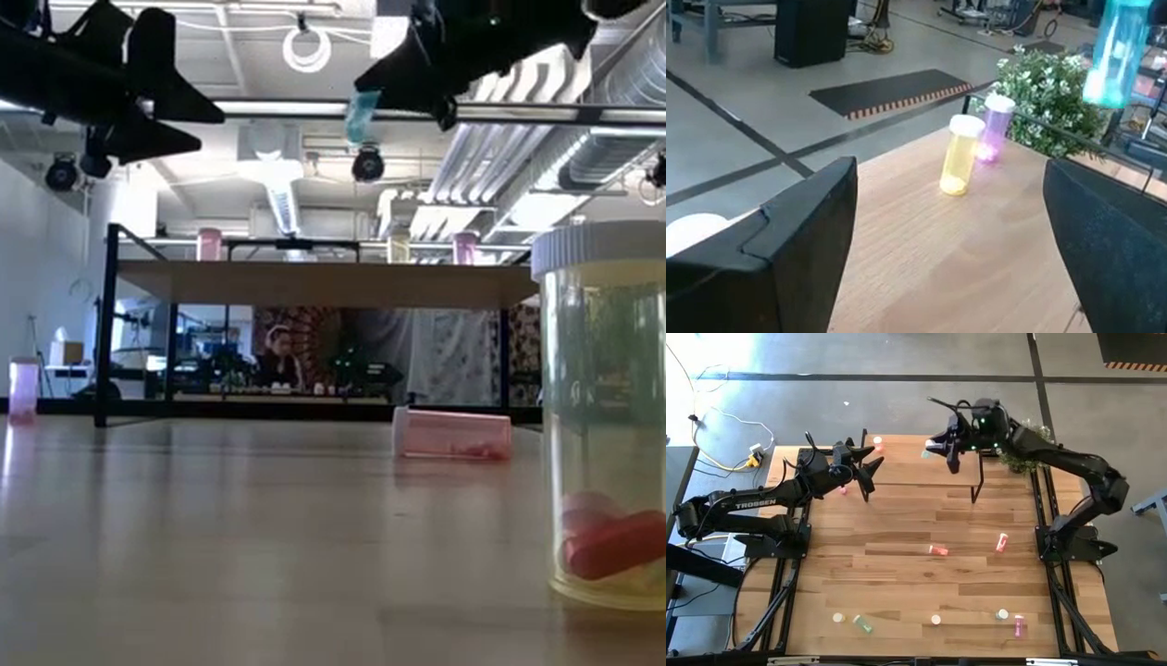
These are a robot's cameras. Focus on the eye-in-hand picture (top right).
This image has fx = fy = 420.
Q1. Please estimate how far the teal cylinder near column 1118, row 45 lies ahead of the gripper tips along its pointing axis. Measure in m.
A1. The teal cylinder near column 1118, row 45 is 0.096 metres ahead.

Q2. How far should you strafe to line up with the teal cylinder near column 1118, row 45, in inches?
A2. I'd say 3.2 inches to the right.

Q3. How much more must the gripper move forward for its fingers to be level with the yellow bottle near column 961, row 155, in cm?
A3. About 19.6 centimetres along the axis.

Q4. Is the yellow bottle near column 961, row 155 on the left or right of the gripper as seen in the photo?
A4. Going by the photo, right.

